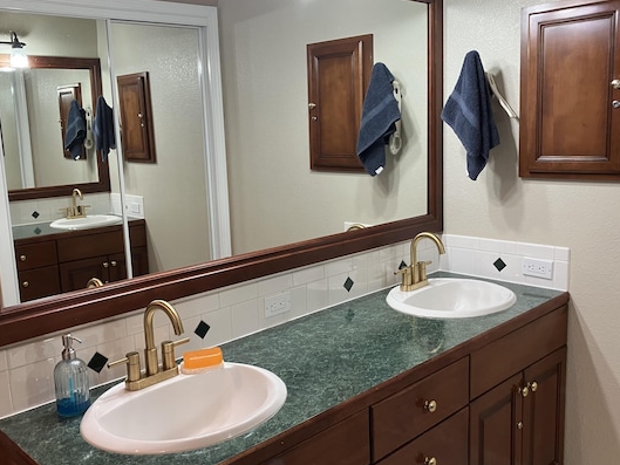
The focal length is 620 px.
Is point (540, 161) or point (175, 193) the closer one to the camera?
point (175, 193)

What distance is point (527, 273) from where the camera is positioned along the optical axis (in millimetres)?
2553

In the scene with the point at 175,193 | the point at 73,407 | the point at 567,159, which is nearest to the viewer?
the point at 73,407

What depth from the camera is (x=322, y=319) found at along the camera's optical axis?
2.19 meters

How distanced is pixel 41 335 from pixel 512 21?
6.63ft

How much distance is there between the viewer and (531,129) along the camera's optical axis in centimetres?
243

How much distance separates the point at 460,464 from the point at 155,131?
4.64ft

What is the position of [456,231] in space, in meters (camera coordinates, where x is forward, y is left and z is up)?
(2.76, -0.64, 0.01)

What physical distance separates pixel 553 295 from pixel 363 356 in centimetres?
98

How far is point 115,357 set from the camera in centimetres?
170

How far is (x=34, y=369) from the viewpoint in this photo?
1546mm

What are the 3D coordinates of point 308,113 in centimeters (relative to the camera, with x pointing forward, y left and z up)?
(231, 0, 44)

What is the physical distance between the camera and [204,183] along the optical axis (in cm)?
204

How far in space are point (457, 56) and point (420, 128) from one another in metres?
0.33

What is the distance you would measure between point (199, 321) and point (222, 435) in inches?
22.7

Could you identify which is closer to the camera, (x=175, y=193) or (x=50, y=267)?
(x=50, y=267)

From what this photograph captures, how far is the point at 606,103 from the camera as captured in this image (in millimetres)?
2225

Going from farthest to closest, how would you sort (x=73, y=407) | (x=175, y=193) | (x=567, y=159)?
1. (x=567, y=159)
2. (x=175, y=193)
3. (x=73, y=407)

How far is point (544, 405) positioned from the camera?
2429mm

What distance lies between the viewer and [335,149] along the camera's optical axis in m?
2.41

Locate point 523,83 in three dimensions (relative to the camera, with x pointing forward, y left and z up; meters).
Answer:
(2.43, -0.82, 0.58)

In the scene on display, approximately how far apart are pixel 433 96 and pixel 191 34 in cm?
115
